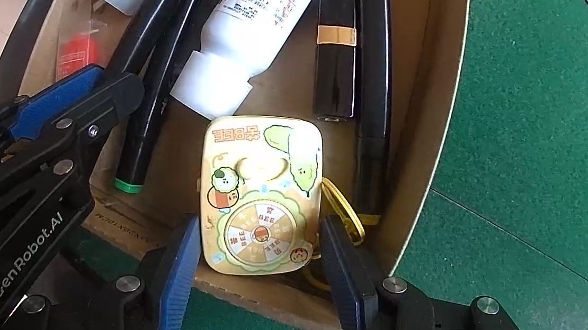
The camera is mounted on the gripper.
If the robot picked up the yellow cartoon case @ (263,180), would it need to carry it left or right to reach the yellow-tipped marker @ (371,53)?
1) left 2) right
2
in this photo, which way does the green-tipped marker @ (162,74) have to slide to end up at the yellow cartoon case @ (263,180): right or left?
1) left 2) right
2
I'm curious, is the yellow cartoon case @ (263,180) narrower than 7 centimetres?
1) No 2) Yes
2
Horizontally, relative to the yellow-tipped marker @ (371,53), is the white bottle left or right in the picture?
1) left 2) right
1
